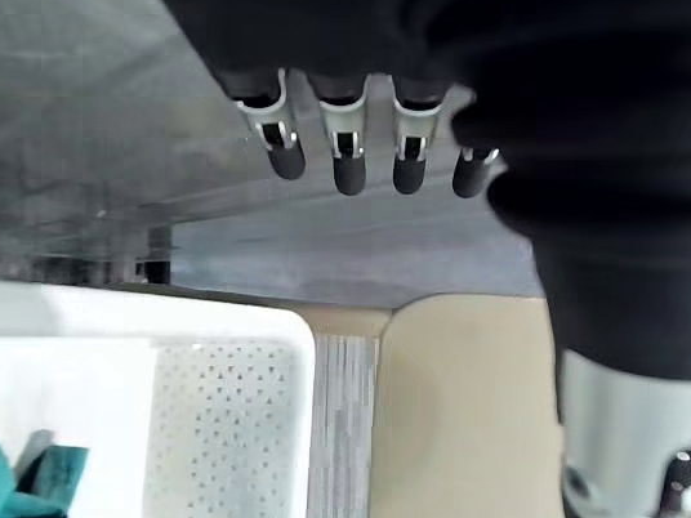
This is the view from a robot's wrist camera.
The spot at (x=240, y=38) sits seven centimetres from the camera.
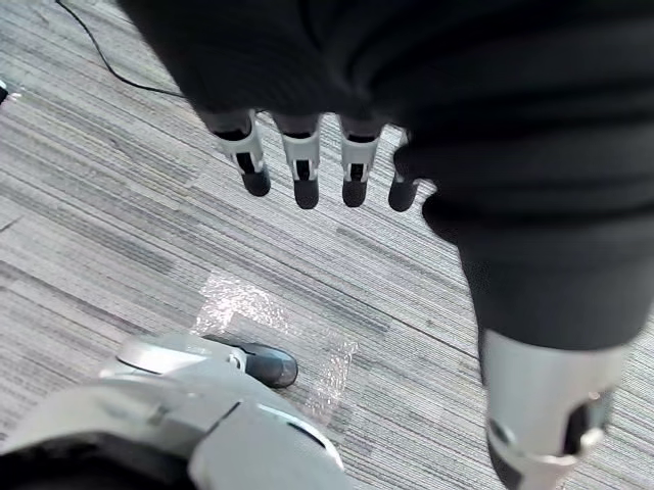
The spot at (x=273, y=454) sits fifteen centimetres from the camera.
